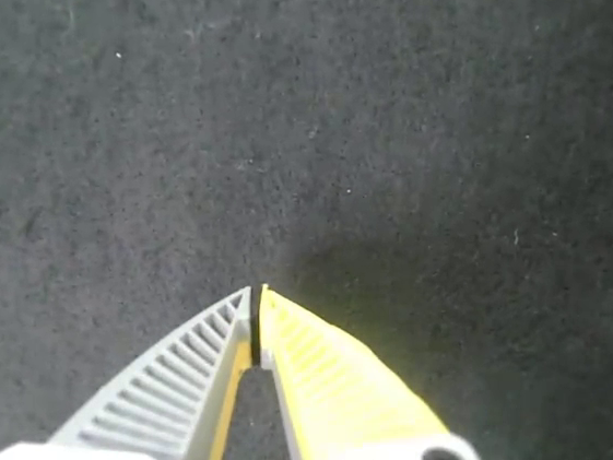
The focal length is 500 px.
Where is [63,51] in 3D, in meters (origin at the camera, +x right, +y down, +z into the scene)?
(-0.067, -0.049, 0.134)

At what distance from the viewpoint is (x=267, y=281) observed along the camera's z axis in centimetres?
13.8

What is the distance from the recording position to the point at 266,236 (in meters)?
0.137

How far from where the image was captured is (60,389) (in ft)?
0.470

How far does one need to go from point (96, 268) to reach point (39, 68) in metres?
0.058

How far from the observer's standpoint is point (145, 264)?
0.454 feet

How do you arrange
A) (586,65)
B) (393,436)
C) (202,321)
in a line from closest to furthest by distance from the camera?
(393,436) < (202,321) < (586,65)

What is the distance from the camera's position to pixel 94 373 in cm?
14.2

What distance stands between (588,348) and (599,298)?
0.044 ft

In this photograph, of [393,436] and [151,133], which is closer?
[393,436]

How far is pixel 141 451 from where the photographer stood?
0.077 meters

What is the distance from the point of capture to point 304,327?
11.0 cm

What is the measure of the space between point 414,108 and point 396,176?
0.72 inches

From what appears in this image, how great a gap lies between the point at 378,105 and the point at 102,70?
76mm

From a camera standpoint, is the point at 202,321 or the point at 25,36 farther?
the point at 25,36

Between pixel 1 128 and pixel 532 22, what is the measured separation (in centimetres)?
14.5

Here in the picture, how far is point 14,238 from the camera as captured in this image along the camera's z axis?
0.139 meters

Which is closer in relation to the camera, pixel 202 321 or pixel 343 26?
pixel 202 321

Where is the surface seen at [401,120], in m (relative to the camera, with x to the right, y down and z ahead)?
(0.025, -0.029, 0.133)

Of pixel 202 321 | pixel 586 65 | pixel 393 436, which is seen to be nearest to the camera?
pixel 393 436

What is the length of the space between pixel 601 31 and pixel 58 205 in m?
0.151

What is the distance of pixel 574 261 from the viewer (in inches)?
5.31

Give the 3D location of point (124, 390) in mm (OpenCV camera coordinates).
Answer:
(-33, 29, 89)
